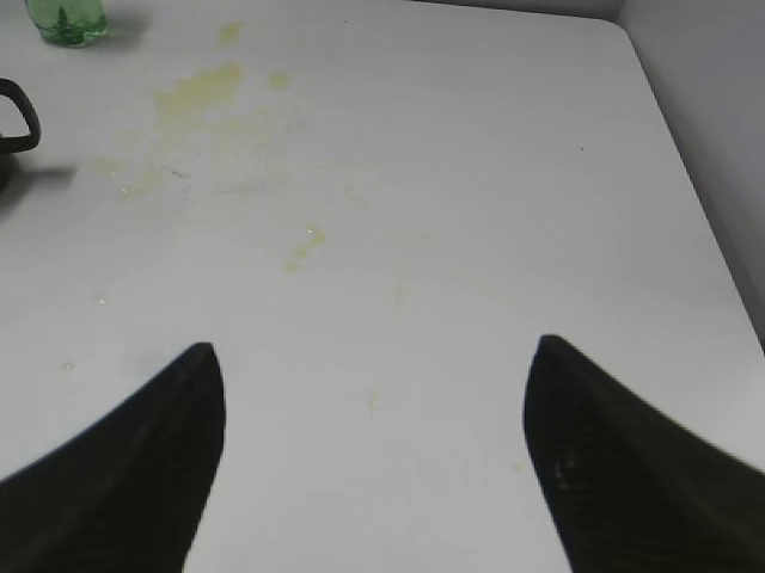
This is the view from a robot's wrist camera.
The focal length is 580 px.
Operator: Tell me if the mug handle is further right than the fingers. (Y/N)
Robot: N.
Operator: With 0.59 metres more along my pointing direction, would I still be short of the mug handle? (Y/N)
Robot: N.
